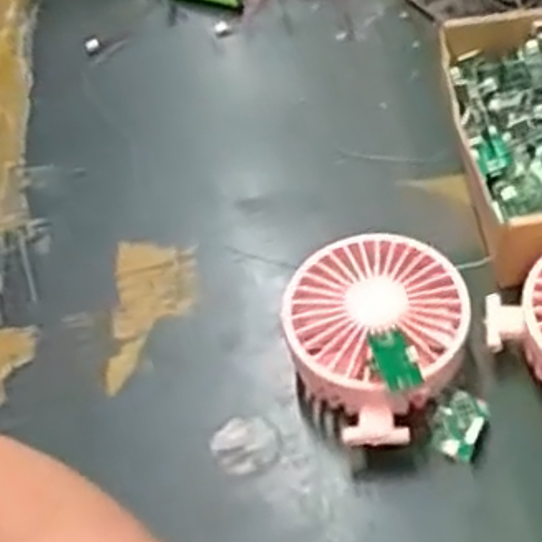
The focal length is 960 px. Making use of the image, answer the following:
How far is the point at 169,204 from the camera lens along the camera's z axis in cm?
58.3

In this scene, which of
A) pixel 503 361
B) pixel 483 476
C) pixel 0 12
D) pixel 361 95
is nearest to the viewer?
pixel 483 476

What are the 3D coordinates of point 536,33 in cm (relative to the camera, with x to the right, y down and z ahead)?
(15.6, -14.1, 55.1)

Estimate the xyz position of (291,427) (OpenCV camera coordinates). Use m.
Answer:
(0.011, 0.076, 0.475)

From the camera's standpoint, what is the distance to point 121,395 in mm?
493

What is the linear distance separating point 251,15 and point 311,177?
14.3cm

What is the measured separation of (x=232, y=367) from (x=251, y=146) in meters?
0.166

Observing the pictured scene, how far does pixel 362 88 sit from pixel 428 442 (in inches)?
9.70

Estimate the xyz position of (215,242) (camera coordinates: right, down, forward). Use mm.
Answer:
(-31, -17, 556)

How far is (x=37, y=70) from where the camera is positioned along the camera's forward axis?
0.653m

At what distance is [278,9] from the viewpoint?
0.651 metres

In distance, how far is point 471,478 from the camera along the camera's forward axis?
17.57 inches

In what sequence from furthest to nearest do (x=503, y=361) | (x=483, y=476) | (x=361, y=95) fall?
(x=361, y=95) → (x=503, y=361) → (x=483, y=476)

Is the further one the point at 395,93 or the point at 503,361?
the point at 395,93

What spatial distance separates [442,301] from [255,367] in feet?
0.334

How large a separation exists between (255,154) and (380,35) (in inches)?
4.68

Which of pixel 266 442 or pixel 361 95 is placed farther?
pixel 361 95

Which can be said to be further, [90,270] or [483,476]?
[90,270]

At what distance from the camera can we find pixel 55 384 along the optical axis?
49.8cm

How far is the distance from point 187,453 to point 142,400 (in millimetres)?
38

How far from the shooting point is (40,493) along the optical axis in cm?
38.6

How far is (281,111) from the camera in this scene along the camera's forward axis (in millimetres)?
609

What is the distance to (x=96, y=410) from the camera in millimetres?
489
